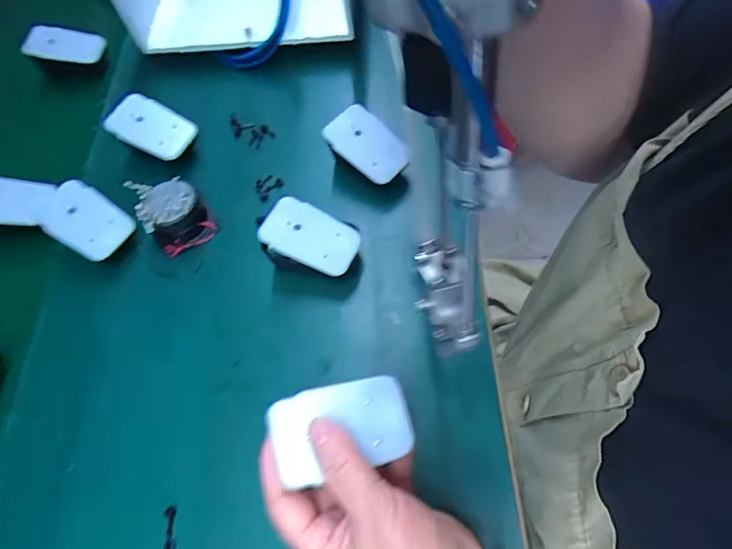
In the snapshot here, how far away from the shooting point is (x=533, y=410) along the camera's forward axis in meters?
0.293

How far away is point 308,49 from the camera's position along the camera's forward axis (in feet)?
1.620

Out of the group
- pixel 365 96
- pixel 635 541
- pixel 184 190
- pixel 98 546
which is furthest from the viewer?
pixel 365 96

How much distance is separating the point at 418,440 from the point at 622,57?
253 mm

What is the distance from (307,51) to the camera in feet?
1.622

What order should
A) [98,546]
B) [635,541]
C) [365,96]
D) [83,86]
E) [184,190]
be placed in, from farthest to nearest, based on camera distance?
[83,86], [365,96], [184,190], [98,546], [635,541]

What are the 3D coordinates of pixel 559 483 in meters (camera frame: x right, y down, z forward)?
(0.090, 0.097, 0.227)

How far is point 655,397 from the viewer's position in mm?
202

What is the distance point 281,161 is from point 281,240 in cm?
12.4

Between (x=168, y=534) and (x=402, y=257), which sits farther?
(x=402, y=257)

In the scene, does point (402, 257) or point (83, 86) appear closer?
point (402, 257)

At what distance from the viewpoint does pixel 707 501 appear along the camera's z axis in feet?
0.526

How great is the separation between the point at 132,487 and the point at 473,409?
0.229 metres

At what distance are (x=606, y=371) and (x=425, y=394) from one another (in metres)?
0.129

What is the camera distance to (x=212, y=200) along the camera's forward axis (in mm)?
427

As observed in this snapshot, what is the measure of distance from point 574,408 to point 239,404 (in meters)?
0.214

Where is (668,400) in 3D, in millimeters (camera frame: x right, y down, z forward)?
(121, 50, 195)

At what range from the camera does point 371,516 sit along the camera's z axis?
0.715 ft

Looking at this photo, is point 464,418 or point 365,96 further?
point 365,96

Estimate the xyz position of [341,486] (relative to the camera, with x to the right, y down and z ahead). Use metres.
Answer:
(-0.011, 0.097, 0.225)

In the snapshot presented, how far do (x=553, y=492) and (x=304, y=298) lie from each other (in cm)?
22.4

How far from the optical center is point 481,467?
0.319 meters

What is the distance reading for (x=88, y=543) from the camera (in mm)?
302
